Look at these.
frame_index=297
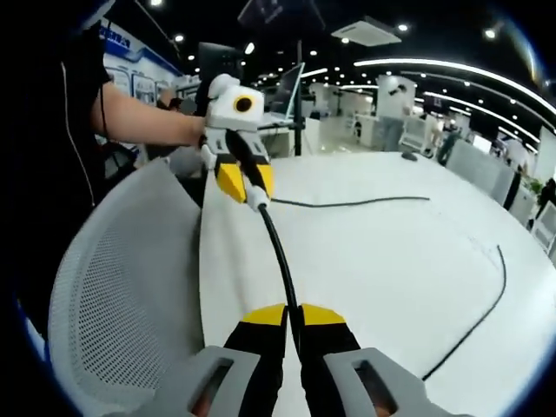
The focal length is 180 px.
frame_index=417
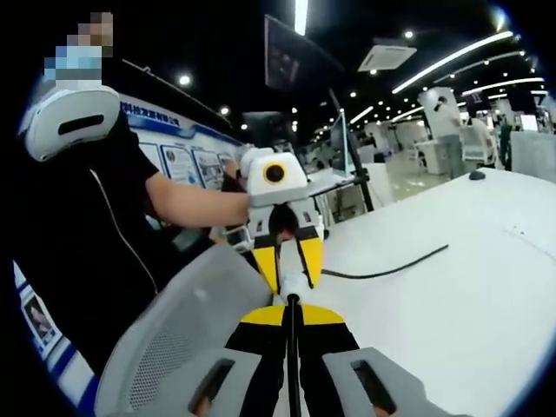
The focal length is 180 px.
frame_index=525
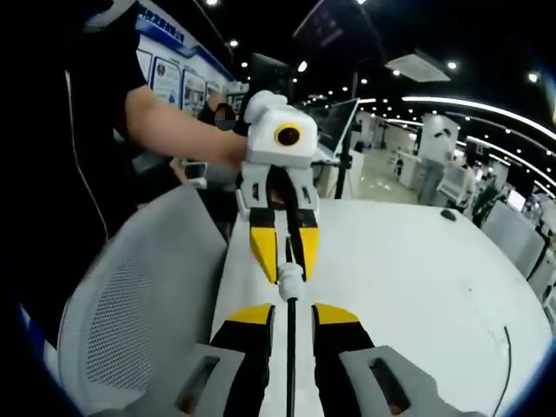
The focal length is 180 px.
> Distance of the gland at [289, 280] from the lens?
13.2 cm
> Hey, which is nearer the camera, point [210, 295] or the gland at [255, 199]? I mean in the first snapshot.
the gland at [255, 199]
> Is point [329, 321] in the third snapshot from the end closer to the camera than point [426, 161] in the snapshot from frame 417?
yes
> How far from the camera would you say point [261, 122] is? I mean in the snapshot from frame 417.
145.1 cm
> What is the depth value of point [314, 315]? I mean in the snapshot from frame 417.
8.9 cm
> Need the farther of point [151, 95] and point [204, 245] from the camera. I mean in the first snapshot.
point [151, 95]
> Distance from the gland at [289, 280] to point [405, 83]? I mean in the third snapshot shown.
544.9 cm
